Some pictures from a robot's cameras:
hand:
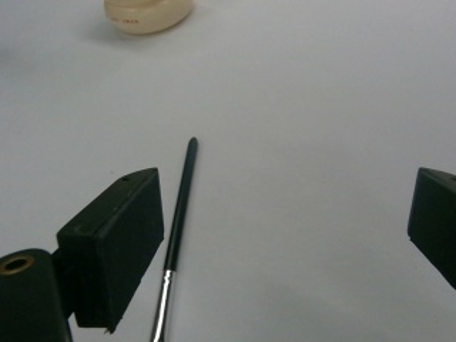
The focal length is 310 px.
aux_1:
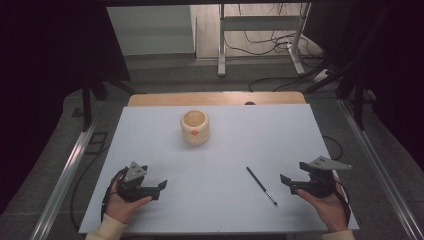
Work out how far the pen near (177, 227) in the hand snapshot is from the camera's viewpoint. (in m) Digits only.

0.199

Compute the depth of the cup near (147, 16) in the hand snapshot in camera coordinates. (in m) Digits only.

0.334

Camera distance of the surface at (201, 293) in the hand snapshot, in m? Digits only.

0.173

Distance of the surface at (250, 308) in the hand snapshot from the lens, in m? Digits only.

0.163

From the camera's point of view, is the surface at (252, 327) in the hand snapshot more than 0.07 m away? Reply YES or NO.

YES

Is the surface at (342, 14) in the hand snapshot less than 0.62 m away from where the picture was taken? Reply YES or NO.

YES

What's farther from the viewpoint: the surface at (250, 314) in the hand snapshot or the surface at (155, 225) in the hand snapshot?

surface at (250, 314) in the hand snapshot

